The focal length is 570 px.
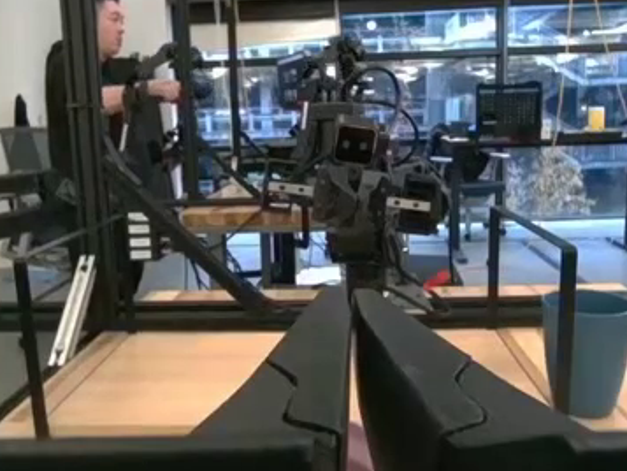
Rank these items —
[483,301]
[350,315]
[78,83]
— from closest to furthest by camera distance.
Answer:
[350,315] → [78,83] → [483,301]

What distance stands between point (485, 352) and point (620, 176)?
4.223m

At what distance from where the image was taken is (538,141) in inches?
149.88

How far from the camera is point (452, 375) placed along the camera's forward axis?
0.072 m

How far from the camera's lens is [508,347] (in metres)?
0.678

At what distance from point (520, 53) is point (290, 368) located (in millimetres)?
4369

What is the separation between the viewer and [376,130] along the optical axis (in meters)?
0.600

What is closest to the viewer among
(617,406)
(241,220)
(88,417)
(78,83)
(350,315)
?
(350,315)

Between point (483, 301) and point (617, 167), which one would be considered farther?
point (617, 167)

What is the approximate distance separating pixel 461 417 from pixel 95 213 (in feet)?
2.469

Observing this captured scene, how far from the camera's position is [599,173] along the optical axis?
427.7cm

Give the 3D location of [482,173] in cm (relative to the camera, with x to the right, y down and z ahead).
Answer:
(122.0, -45.5, 412.9)

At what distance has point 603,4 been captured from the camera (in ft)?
12.845

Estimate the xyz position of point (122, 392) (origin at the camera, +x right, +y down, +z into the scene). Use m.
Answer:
(-0.168, 0.137, 0.503)

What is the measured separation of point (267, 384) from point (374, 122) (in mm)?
565

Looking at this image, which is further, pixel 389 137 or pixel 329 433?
pixel 389 137

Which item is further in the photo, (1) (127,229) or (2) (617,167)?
(2) (617,167)

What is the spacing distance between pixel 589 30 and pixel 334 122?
13.254 feet

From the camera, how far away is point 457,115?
404.3 centimetres

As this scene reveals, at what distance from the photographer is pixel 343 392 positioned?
0.067 m

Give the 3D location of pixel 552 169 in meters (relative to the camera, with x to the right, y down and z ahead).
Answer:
(1.802, -0.500, 4.294)

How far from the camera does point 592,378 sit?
19.91 inches

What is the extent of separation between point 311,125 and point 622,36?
415.1 centimetres
